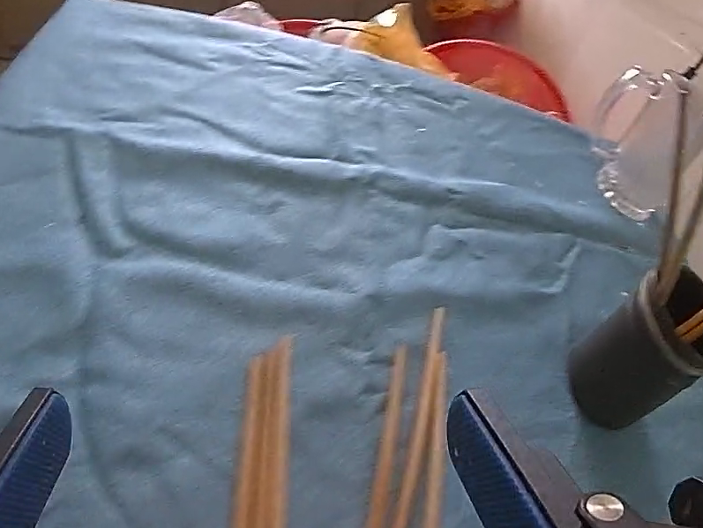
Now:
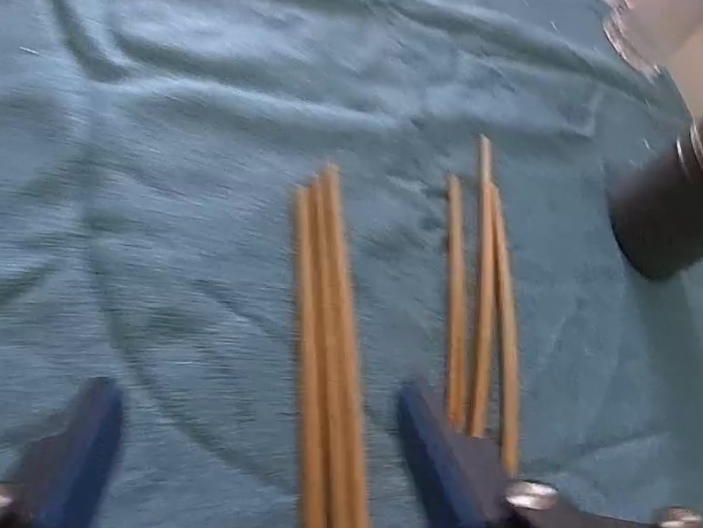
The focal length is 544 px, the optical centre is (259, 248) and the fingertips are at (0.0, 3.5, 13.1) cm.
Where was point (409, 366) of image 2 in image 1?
[334, 508]
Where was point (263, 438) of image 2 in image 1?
out of view
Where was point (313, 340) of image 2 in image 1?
[249, 480]
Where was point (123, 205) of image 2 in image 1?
[110, 362]
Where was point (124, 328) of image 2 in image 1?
[100, 457]
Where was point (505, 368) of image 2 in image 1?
[426, 513]
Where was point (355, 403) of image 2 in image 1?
out of view
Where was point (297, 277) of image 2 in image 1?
[243, 429]
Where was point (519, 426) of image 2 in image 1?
out of view
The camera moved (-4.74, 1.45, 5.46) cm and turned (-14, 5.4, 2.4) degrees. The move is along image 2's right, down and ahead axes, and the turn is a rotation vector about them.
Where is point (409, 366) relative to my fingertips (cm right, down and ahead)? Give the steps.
In image 1: (334, 508)
Lens distortion: significant, but it mostly cancels in the depth
Without the rotation = (334, 508) rotated by (14, -5.4, -2.4) degrees = (285, 356)
Disparity in x = 285 - 409 = -124 px
Pixels from centre = 285 - 259 = 26 px
Depth = (focal length · move right - pixels from centre · move ahead) / disparity = (544 · (-4.74) - 26 · 5.46) / (-124) = (-2578.56 - 141.96) / (-124) = -2720.52 / (-124) = 21.9 cm
Right of the camera ≈ 6.3 cm
Down from the camera ≈ 5.0 cm
From the fingertips = (right, down, depth) - fingertips = (6.3, 5.0, 21.9) - (0.0, 3.5, 13.1) = (6.3, 1.5, 8.8) cm
Between the fingers? no
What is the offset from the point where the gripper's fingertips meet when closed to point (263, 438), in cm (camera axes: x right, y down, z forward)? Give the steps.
In image 1: out of view, so can't triangulate
Depth by eye ≈ 19.1 cm
Right of the camera ≈ 0.1 cm
Down from the camera ≈ 7.0 cm
From the fingertips = (right, down, depth) - fingertips = (0.1, 7.0, 19.1) - (0.0, 3.5, 13.1) = (0.1, 3.5, 6.0) cm
Between the fingers? no
